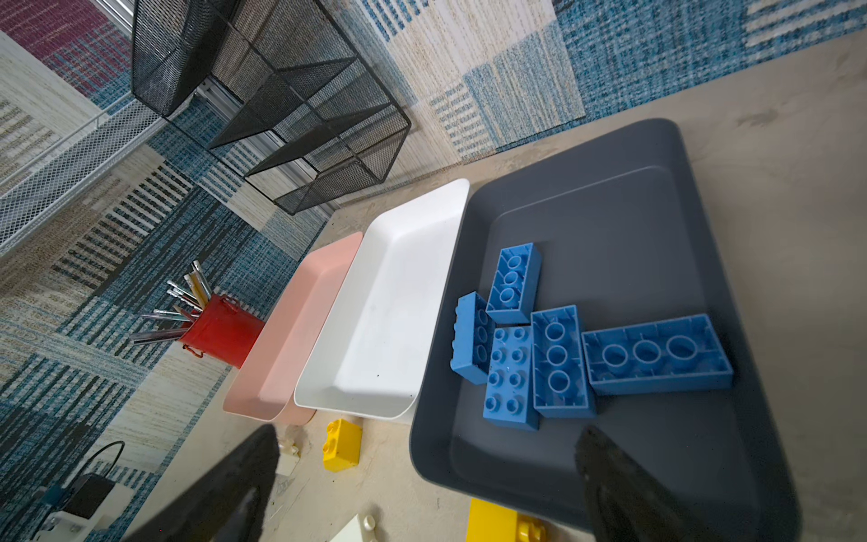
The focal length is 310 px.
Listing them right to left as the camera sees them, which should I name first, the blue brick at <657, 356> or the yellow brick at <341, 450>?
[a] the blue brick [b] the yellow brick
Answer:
a
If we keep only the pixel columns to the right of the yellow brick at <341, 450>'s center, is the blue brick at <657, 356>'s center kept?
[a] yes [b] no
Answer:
a
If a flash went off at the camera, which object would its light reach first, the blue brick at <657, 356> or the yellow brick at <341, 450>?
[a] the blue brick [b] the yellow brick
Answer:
a
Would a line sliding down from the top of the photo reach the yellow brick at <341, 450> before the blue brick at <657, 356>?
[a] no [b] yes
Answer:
a
